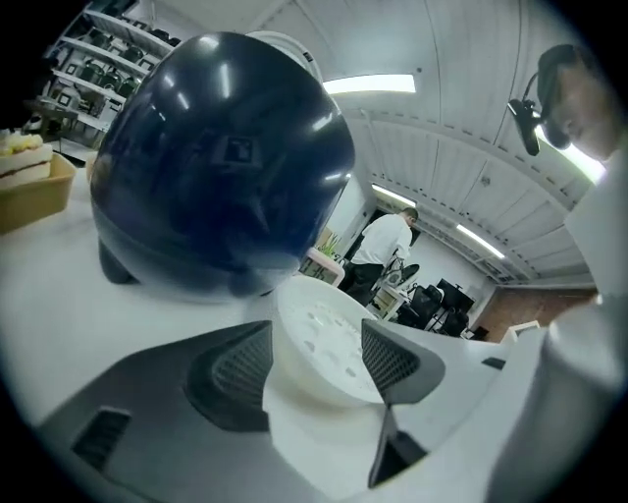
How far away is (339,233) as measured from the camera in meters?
4.24

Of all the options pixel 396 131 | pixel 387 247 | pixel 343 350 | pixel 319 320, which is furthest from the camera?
pixel 396 131

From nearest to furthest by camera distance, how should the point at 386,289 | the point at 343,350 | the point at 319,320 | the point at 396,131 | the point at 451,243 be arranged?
the point at 343,350, the point at 319,320, the point at 386,289, the point at 396,131, the point at 451,243

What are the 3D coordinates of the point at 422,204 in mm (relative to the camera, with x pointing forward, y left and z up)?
(2956, -2439, 1054)

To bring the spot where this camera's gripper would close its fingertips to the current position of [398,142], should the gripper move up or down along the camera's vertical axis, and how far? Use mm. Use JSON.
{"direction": "up", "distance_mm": 1898}

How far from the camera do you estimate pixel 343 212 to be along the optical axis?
151.55 inches

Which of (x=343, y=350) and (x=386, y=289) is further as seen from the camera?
(x=386, y=289)

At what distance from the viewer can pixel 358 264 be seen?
1393 mm

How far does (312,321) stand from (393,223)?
1354 mm

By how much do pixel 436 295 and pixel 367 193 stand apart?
3300 millimetres

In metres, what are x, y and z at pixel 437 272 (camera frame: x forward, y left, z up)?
(3.650, -3.518, -0.665)

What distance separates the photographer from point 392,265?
1.49m

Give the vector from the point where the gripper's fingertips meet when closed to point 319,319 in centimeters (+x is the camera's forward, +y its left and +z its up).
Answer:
(11.5, 0.5, -5.9)

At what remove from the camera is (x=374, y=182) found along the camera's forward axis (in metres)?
3.60

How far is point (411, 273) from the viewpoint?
152.6 cm

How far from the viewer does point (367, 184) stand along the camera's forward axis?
384.5 centimetres

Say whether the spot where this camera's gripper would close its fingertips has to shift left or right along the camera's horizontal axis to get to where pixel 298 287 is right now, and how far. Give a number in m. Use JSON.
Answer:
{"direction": "left", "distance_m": 0.038}

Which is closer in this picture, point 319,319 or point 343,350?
point 343,350

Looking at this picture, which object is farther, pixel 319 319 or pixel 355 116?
pixel 355 116

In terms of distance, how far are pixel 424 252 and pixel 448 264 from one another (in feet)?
2.71

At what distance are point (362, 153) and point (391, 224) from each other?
265.1cm

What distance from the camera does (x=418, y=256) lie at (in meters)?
4.01

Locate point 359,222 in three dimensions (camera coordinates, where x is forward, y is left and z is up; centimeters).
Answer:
(466.8, -136.6, 89.6)

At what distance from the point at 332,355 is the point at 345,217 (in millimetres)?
4076

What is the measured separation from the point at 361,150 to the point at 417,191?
62.77 inches

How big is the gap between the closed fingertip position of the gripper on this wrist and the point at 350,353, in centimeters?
12.8

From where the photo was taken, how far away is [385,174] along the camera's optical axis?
323.7 centimetres
